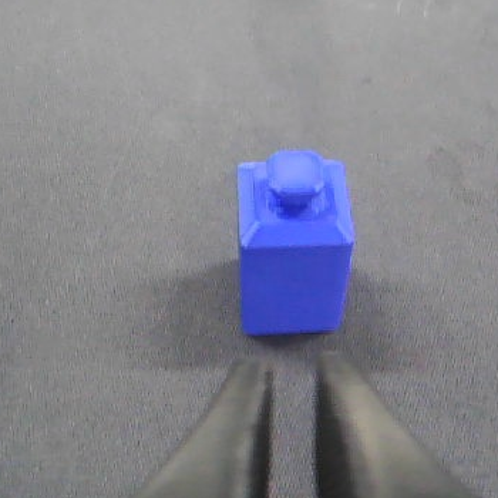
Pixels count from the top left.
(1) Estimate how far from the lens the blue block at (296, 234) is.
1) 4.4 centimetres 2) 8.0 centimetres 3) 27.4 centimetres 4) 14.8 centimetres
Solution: 3) 27.4 centimetres
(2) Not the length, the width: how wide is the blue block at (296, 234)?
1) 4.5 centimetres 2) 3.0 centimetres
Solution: 1) 4.5 centimetres
